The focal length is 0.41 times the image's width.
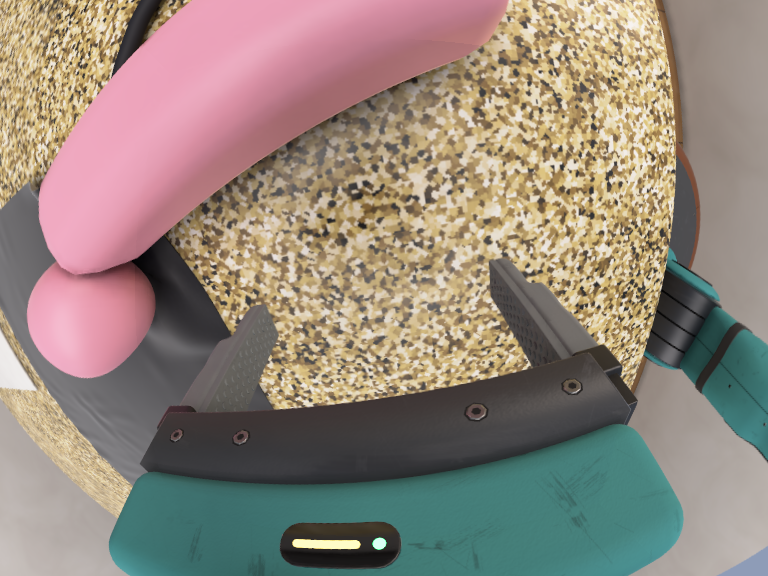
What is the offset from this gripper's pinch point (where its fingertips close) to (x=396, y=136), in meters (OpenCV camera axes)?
(0.011, -0.097, 0.024)

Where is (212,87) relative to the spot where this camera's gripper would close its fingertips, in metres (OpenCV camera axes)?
(-0.057, -0.076, -0.068)

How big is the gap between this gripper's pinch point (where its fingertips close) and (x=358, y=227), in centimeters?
6.9

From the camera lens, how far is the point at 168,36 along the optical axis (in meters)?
0.074

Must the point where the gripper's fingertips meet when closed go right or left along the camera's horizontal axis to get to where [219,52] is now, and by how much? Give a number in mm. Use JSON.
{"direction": "left", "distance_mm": 54}

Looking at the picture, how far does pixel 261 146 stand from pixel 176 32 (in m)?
0.068

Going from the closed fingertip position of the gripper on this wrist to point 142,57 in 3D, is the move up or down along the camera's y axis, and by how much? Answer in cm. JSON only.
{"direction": "up", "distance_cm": 9.9}

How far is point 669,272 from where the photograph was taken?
30.4cm

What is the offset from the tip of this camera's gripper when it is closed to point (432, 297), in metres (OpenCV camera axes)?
(0.038, 0.001, 0.074)

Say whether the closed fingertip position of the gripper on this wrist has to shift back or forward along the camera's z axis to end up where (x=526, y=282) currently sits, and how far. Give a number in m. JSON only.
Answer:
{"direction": "back", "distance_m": 0.035}

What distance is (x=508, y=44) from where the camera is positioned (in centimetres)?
14.7

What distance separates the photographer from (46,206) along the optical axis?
97mm

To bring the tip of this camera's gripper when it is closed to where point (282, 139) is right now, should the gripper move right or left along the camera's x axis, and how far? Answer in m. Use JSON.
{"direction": "left", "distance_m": 0.046}

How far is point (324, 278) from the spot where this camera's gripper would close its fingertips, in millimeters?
77

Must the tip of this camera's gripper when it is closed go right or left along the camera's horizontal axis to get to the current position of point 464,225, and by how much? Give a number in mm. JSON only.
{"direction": "right", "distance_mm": 57}

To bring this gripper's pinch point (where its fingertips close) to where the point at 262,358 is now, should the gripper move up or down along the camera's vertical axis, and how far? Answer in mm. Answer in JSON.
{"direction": "down", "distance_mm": 27}

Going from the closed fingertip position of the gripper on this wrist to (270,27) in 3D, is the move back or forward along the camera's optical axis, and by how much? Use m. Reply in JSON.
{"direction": "back", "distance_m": 0.077}

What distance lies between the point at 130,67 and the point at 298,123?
0.084 meters

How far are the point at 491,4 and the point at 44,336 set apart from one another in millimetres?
288

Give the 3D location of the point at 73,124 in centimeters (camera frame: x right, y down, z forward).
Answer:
(-26.1, -13.8, 14.8)
